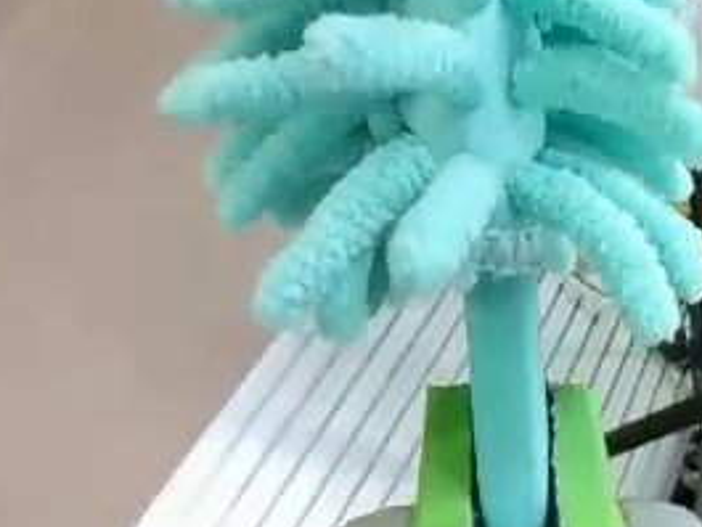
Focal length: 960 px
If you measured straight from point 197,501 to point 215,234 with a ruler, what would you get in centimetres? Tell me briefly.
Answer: Approximately 21.2cm.
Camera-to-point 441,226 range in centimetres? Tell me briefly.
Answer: It's roughly 10.0cm from the lens.
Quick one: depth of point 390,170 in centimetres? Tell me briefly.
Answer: Point 390,170 sits about 10.2cm away.
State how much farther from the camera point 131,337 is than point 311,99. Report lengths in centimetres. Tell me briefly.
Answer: Roughly 59.0cm farther from the camera.
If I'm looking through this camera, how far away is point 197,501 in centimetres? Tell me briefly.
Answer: It's about 66.7cm away.
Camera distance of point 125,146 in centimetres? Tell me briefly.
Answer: That's 74.6cm.
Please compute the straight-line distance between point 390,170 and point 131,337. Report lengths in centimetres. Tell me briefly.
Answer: Somewhere around 61.6cm.
